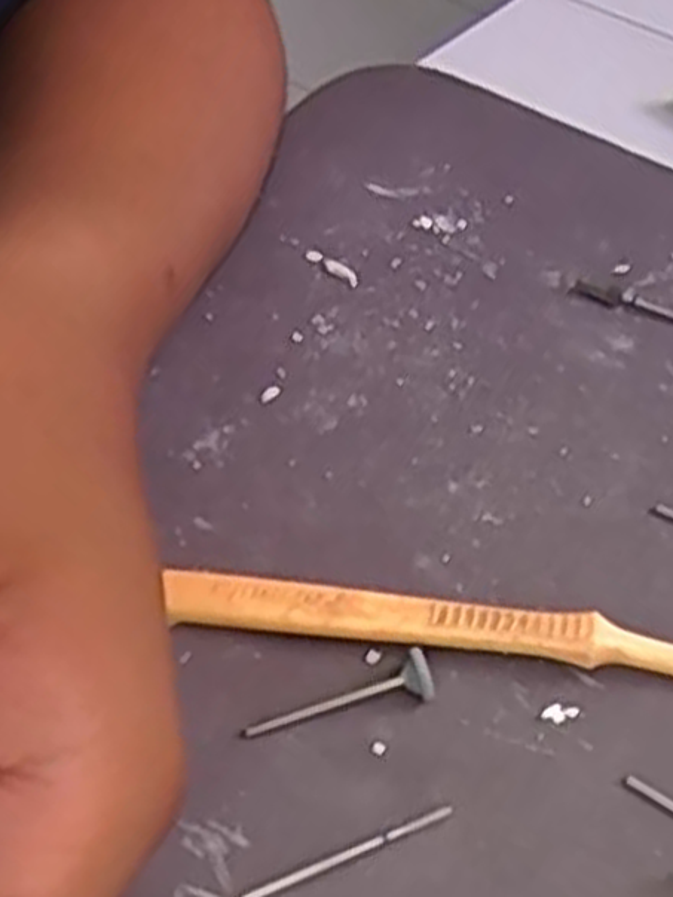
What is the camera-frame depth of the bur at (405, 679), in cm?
23.8
